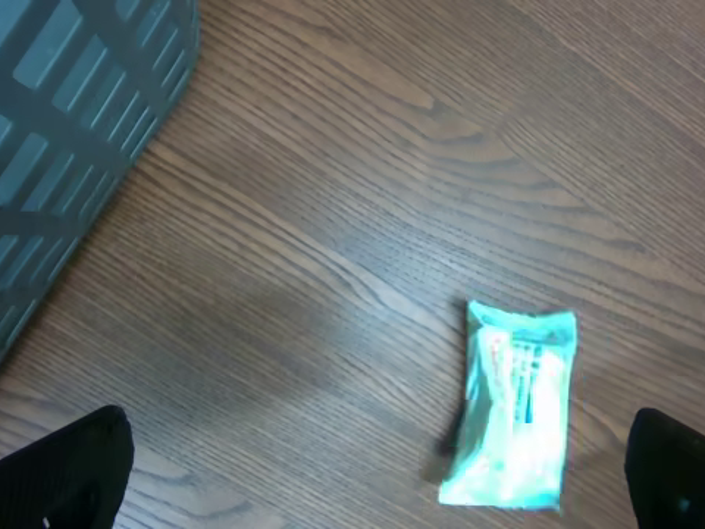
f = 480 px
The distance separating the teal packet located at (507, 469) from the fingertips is 23.9 centimeters.
